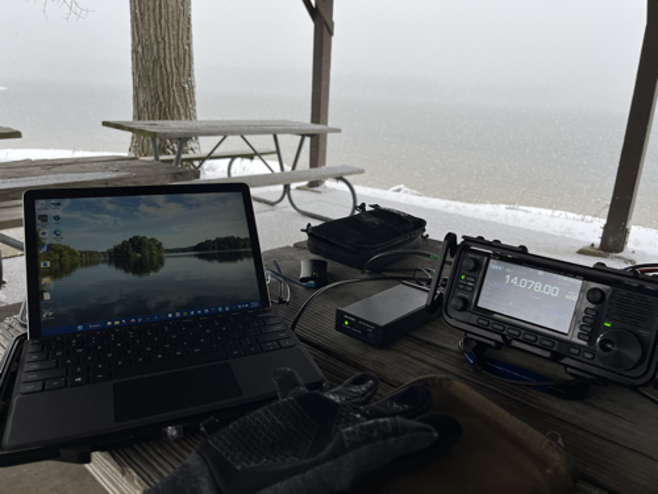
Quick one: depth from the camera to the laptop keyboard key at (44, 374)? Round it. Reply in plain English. The z-distance from the camera to the laptop keyboard key at (44, 374) is 51 cm.
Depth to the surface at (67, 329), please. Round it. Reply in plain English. The estimated depth of the surface at (67, 329) from the camera is 57 cm.
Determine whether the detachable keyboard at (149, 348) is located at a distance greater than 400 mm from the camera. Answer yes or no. Yes
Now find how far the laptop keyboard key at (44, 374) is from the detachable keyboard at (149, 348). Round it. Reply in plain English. The detachable keyboard at (149, 348) and the laptop keyboard key at (44, 374) are 9 cm apart.
